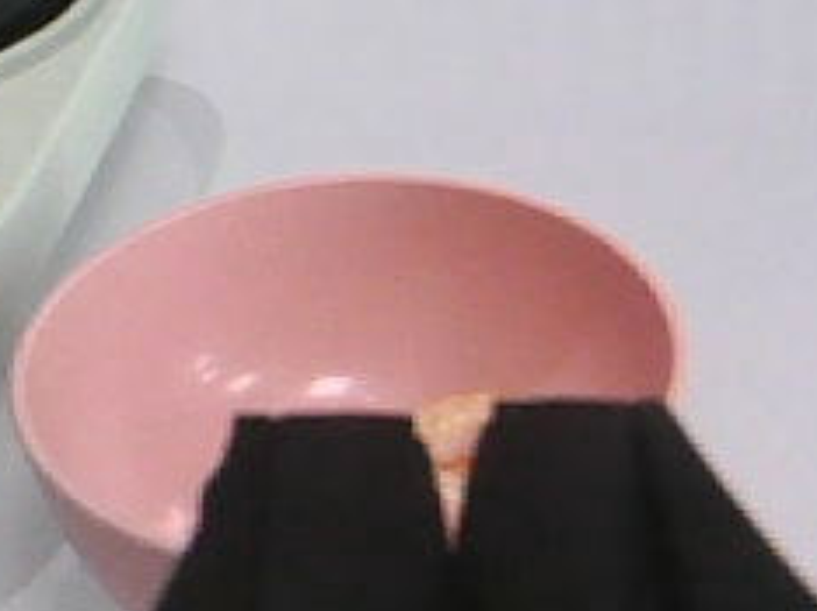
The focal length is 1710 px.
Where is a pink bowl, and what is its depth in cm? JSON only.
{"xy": [308, 291], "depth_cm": 39.1}
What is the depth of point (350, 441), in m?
0.11
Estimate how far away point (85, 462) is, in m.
0.34
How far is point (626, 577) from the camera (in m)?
0.09
